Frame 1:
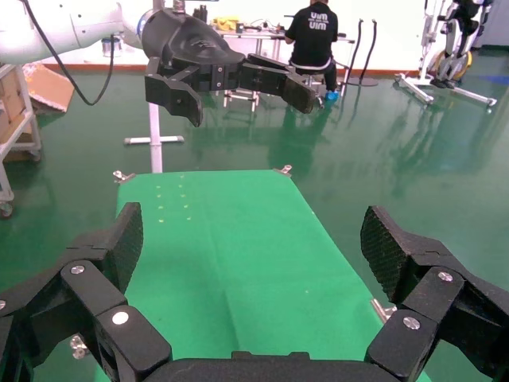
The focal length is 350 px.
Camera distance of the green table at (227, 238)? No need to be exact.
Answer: About 37 inches.
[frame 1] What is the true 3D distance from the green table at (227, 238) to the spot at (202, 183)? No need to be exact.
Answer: About 12 inches.
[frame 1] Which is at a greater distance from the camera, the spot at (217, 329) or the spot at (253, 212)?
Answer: The spot at (253, 212).
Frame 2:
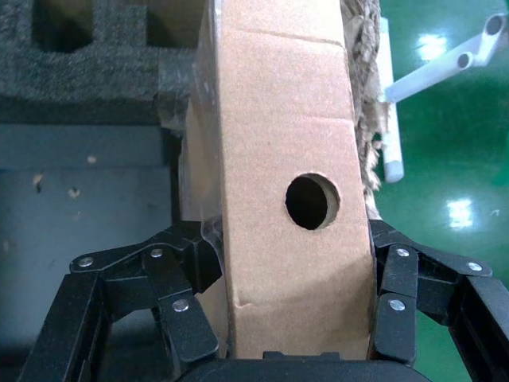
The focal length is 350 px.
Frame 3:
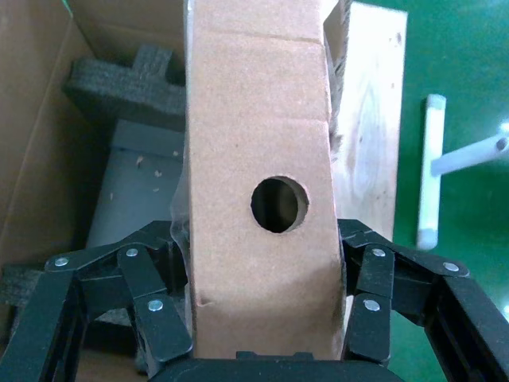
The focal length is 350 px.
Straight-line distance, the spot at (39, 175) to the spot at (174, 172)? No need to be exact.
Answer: About 7 inches.
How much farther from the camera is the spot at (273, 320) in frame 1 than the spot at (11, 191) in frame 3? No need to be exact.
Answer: 15 inches.
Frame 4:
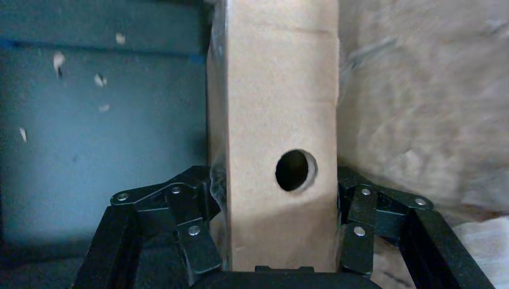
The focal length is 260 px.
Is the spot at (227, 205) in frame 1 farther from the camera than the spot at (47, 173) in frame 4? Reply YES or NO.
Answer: YES.
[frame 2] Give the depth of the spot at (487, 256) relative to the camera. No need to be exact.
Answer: About 50 inches.
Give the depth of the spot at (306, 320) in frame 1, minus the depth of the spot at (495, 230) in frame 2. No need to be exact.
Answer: -22 inches.
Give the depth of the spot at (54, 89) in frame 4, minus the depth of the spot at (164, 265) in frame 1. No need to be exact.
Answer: -26 inches.
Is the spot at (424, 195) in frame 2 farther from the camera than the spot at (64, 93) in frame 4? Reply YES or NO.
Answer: YES.
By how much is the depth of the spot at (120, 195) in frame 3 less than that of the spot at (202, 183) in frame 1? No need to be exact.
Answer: 29 inches.
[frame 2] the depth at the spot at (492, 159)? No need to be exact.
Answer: About 51 inches.
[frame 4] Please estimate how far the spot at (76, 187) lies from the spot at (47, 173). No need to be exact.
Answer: About 1 inch.
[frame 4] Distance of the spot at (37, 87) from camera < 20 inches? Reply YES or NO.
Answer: YES.
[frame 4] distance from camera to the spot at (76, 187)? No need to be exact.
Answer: About 8 inches.
